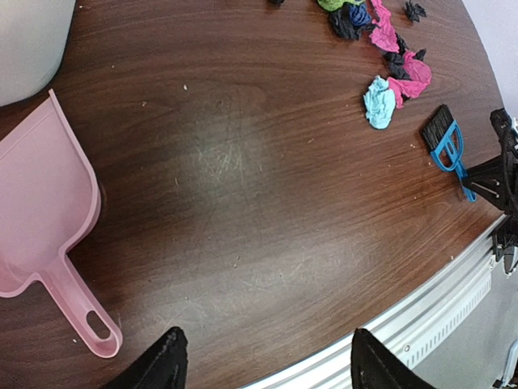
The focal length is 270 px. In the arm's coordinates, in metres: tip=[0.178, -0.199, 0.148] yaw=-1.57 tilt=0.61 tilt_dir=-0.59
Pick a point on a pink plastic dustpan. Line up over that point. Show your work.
Pink plastic dustpan: pixel (49, 190)
Going straight down, the gripper lands at: (208, 275)
Offset right in the picture ~ -0.141 m
Offset up in the picture ~ 0.068 m
Picture right, in the arm's axes = (cos(yaw), sin(yaw)) = (cos(-1.57), sin(-1.57)) = (0.001, -1.000)
Picture up, in the arm's axes = (-sin(yaw), cos(yaw)) = (1.000, 0.001)
Move = offset right * picture right + offset up * picture up = -0.141 * (0.001, -1.000) + 0.068 * (1.000, 0.001) = (0.068, 0.141) m
New position = tip + move = (0.178, -0.199) + (0.068, 0.141) = (0.246, -0.058) m
Distance to move = sqrt(0.068**2 + 0.141**2) = 0.157 m
Already lined up (within 0.02 m)? 0.157 >= 0.02, so no
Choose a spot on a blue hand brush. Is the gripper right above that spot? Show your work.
Blue hand brush: pixel (439, 134)
Going straight down, the gripper lands at: (208, 275)
Offset right in the picture ~ 0.313 m
Offset up in the picture ~ 0.171 m
Picture right, in the arm's axes = (cos(yaw), sin(yaw)) = (cos(-1.57), sin(-1.57)) = (0.001, -1.000)
Picture up, in the arm's axes = (-sin(yaw), cos(yaw)) = (1.000, 0.001)
Move = offset right * picture right + offset up * picture up = 0.313 * (0.001, -1.000) + 0.171 * (1.000, 0.001) = (0.171, -0.313) m
New position = tip + move = (0.178, -0.199) + (0.171, -0.313) = (0.349, -0.512) m
Distance to move = sqrt(0.171**2 + (-0.313)**2) = 0.357 m
Lined up (within 0.02 m)? 0.357 >= 0.02, so no
